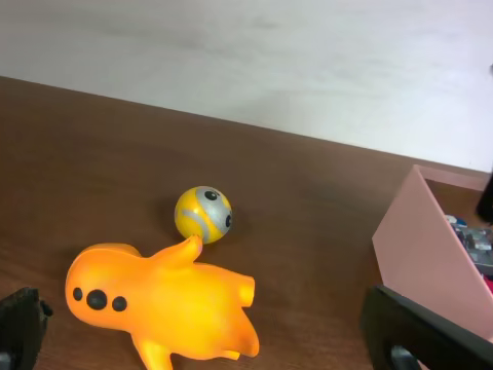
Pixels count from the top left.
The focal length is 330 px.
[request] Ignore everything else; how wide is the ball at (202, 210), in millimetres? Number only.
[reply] 54
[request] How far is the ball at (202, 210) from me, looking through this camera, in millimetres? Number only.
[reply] 307
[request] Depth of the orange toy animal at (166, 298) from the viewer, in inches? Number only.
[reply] 8
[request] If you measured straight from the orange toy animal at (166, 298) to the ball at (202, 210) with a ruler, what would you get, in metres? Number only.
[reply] 0.11
